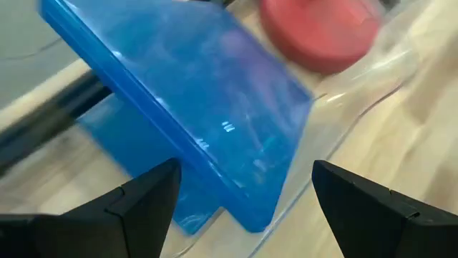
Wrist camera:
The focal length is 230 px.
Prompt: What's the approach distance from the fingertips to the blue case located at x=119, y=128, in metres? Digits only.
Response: 0.073

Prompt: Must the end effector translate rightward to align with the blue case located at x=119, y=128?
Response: no

